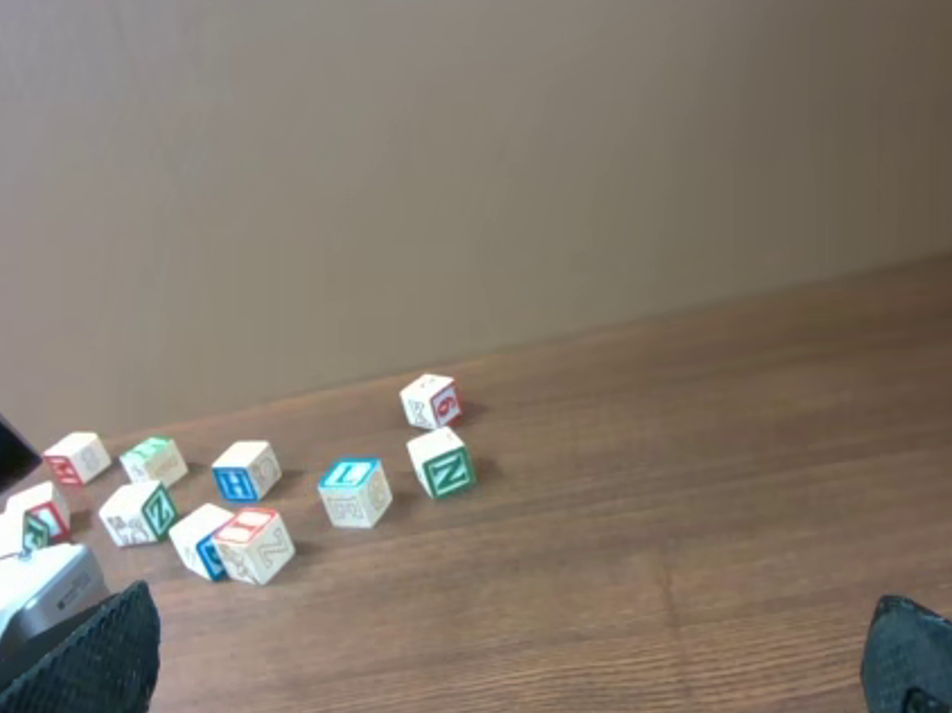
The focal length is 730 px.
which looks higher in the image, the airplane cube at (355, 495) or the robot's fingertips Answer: The airplane cube at (355, 495).
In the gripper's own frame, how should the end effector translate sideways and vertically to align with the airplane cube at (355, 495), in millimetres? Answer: 95 mm to the left and 182 mm down.
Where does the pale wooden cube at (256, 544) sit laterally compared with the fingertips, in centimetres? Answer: 14.6 cm to the left.
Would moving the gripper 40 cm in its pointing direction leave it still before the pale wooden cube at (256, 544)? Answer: Nope.
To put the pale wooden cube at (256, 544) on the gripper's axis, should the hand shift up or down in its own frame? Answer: Down.
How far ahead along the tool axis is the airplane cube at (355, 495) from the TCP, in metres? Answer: 0.291 m.
